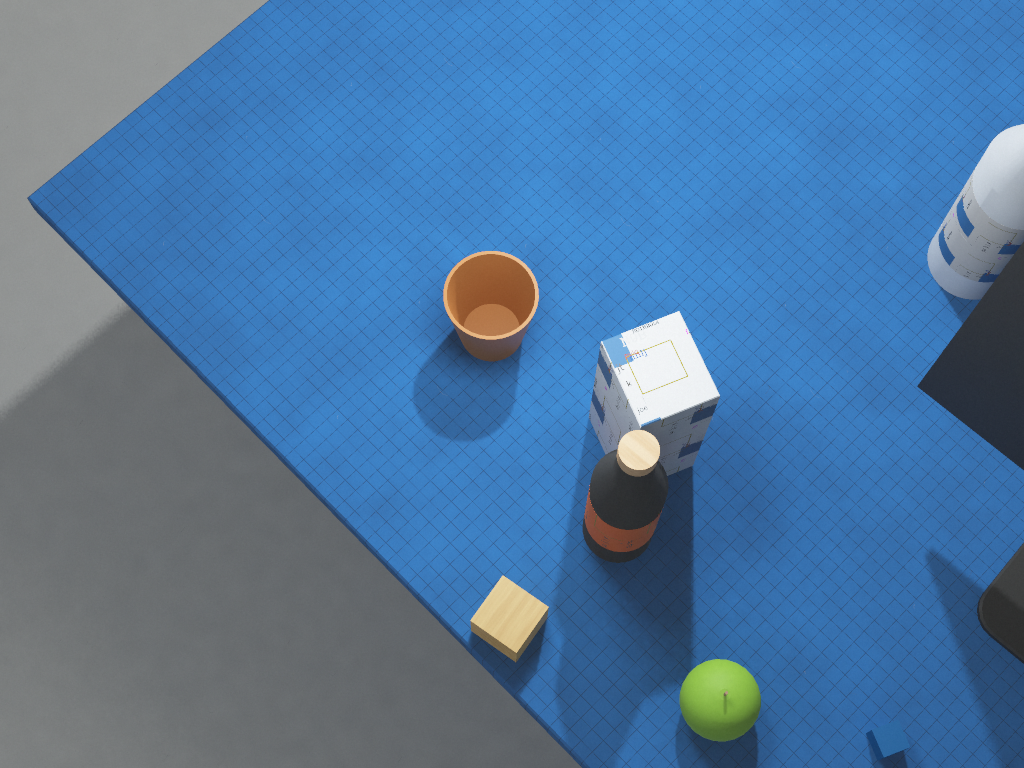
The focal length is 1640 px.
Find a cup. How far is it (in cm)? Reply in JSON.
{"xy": [491, 303], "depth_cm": 145.5}
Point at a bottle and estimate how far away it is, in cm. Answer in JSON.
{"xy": [625, 499], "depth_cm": 123.1}
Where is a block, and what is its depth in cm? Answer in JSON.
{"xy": [509, 618], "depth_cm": 132.2}
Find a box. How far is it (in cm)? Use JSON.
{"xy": [654, 390], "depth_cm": 123.5}
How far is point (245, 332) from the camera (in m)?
1.450
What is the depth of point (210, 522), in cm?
210.1
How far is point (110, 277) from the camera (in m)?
1.467
